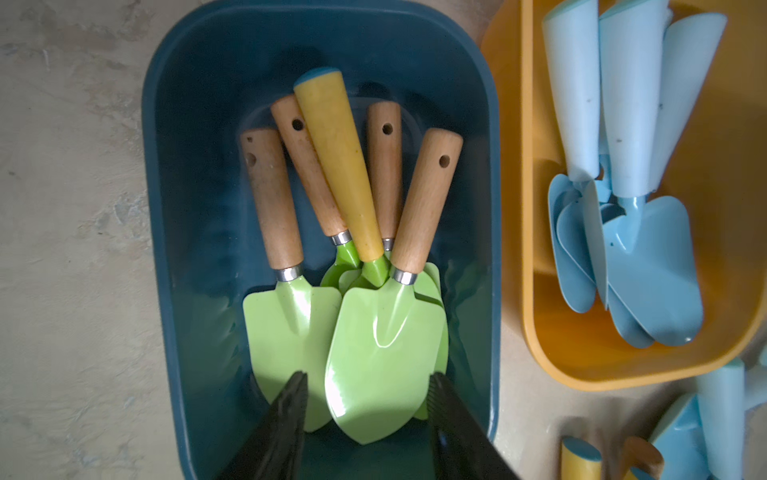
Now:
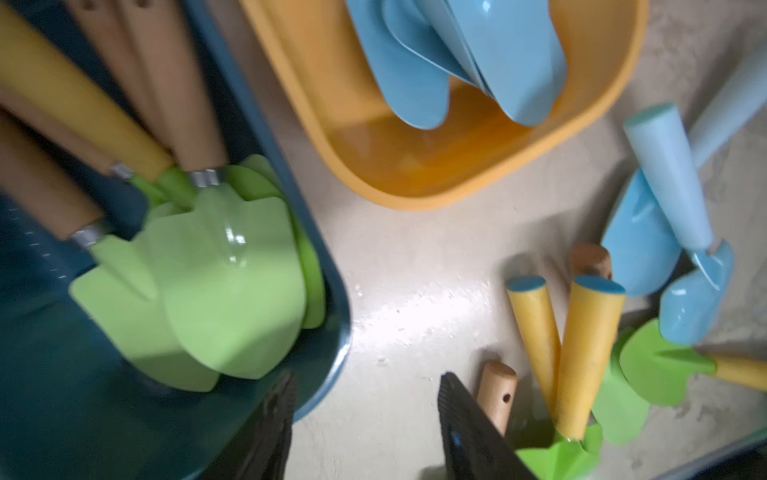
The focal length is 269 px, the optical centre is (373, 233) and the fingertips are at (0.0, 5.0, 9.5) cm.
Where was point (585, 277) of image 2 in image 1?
[639, 471]
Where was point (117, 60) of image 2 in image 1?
[385, 171]
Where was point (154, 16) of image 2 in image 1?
[443, 173]
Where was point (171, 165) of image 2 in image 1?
[382, 254]
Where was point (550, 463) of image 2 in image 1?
out of view
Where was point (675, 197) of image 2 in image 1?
[721, 432]
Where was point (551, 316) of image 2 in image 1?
out of view
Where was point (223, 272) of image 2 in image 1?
[376, 347]
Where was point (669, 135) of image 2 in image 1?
[731, 383]
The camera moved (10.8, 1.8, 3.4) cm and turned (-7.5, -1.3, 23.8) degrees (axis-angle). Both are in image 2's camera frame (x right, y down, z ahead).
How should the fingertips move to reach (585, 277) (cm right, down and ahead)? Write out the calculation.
In image 1: (639, 471)
Lens distortion: small
Corrected for the turn = (639, 471) rotated by (7.5, 1.3, -23.8) degrees = (695, 303)
Parallax in x = 695 - 585 = 110 px
Pixels from centre = 695 - 373 = 322 px
Depth = (focal length * move right - pixels from centre * move ahead) / parallax = (269 * 10.8 - 322 * 3.4) / 110 = (2905.2 - 1094.8) / 110 = 1810.4 / 110 = 16.5 cm
Right of the camera ≈ 13.1 cm
Down from the camera ≈ 2.5 cm
Offset = (right, down, depth) - fingertips = (13.1, 2.5, 16.5) - (0.0, 5.0, 9.5) = (13.1, -2.5, 7.0) cm
Is that point where the fingertips would close? no
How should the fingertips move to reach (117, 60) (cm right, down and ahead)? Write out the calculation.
In image 1: (385, 171)
Lens distortion: small
Corrected for the turn = (385, 171) rotated by (7.5, 1.3, -23.8) degrees = (357, 133)
Parallax in x = 357 - 117 = 240 px
Pixels from centre = 357 - 373 = -16 px
Depth = (focal length * move right - pixels from centre * move ahead) / parallax = (269 * 10.8 - (-16) * 3.4) / 240 = (2905.2 - (-54.4)) / 240 = 2959.6 / 240 = 12.3 cm
Right of the camera ≈ -11.8 cm
Down from the camera ≈ -7.5 cm
Offset = (right, down, depth) - fingertips = (-11.8, -7.5, 12.3) - (0.0, 5.0, 9.5) = (-11.8, -12.5, 2.8) cm
Is that point where the fingertips would close? no
